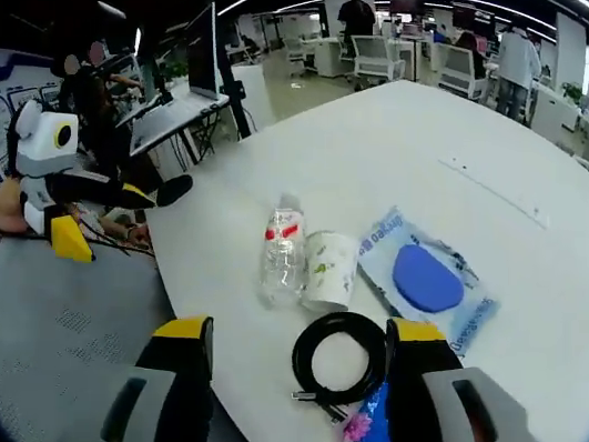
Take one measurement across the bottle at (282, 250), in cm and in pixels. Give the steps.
Real size ≈ 13.1 cm
Edges: (282, 208), (282, 305)
Apparent size = 305 − 208 = 97 px
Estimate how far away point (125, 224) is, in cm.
70.0
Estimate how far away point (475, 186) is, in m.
0.365
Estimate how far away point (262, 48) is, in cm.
456.3
